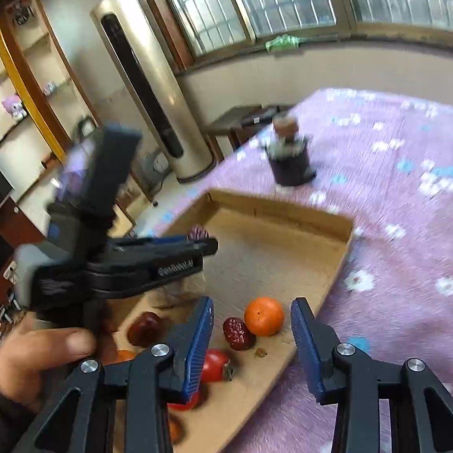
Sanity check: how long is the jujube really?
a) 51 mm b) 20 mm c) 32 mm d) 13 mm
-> c
